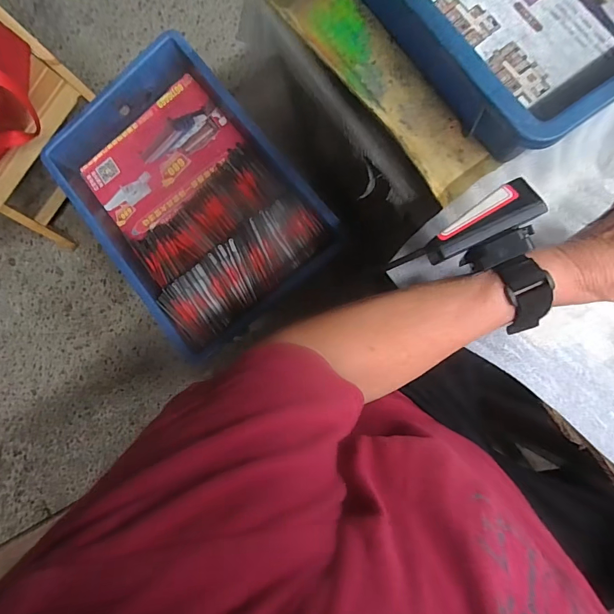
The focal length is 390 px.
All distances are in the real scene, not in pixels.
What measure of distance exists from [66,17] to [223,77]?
484 mm

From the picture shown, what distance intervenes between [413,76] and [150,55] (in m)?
0.426

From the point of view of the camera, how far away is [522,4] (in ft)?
1.269

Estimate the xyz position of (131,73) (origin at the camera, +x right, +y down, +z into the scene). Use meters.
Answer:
(-0.272, -0.353, 0.594)

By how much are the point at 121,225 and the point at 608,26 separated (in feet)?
2.104

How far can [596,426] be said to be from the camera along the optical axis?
32.8 centimetres

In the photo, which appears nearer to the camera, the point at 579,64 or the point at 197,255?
the point at 579,64

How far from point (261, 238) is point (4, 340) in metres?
0.856

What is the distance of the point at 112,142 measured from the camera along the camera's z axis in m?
0.657

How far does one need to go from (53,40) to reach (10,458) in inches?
43.93

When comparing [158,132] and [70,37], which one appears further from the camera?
[70,37]

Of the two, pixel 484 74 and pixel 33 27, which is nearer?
pixel 484 74

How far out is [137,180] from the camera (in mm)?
653

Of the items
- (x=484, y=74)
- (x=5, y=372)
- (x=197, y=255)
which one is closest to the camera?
(x=484, y=74)

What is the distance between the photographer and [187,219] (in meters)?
0.625

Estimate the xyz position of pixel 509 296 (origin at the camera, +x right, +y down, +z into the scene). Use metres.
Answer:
(0.129, -0.005, 0.266)

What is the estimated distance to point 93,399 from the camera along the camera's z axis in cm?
93.3

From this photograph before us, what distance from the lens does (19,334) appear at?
3.126 ft

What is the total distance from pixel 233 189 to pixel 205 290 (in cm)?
18.0

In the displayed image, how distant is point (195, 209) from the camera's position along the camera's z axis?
2.057ft

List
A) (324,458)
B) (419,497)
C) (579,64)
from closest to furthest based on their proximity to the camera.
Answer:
1. (324,458)
2. (419,497)
3. (579,64)

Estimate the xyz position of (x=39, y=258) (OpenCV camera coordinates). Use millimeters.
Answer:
(-710, -125, 970)

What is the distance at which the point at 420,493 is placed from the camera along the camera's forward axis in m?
0.196
